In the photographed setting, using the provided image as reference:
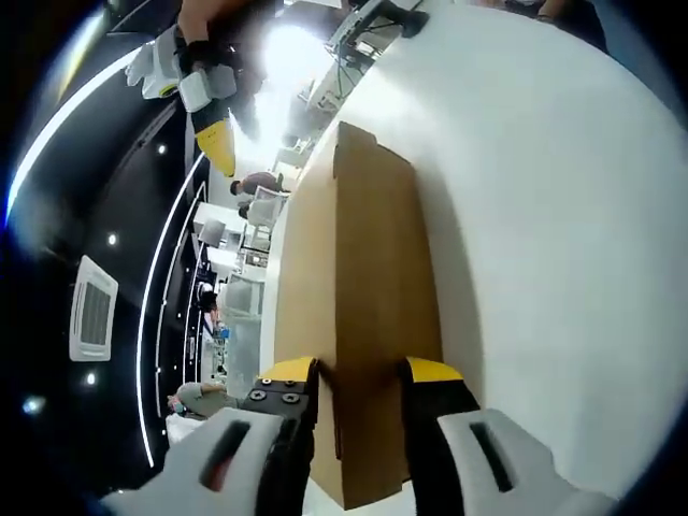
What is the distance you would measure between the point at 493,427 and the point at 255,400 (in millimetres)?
85

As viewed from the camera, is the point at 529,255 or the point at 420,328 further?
the point at 420,328

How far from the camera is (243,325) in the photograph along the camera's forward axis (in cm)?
106.2

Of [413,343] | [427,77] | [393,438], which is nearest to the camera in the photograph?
[393,438]

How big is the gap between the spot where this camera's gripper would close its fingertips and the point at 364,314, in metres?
0.023

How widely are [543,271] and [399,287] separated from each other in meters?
0.094

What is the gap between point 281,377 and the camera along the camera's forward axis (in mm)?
90

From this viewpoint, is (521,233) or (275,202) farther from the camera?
(275,202)

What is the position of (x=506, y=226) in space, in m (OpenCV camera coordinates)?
(0.101, -0.025, 0.125)

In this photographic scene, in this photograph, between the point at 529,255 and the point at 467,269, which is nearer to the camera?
the point at 529,255

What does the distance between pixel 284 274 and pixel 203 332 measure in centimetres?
648.0

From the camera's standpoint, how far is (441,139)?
19.3 centimetres

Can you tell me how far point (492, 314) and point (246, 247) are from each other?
3550 mm

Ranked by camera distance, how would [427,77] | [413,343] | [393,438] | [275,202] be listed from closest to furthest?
[393,438] → [413,343] → [427,77] → [275,202]

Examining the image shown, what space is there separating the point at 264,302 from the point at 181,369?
6.180 metres

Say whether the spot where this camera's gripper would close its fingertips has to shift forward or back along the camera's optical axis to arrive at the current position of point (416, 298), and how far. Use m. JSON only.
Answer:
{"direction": "forward", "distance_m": 0.028}

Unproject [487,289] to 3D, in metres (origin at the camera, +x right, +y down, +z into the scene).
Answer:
(0.088, 0.018, 0.132)

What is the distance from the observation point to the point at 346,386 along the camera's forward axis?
10.3cm

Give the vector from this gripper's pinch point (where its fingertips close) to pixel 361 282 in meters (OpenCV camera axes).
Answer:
(0.006, -0.039, 0.008)

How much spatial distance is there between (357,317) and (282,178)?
352.6cm

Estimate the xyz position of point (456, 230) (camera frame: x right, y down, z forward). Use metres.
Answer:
(0.079, -0.026, 0.165)

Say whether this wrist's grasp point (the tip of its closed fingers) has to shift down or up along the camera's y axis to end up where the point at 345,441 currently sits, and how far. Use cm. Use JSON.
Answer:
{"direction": "down", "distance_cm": 4.1}

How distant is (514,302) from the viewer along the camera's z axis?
11.2 cm

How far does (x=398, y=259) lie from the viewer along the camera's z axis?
0.508 ft

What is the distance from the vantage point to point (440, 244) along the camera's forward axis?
0.581 ft

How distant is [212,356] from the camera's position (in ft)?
15.732

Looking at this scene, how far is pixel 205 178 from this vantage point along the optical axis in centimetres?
474.7
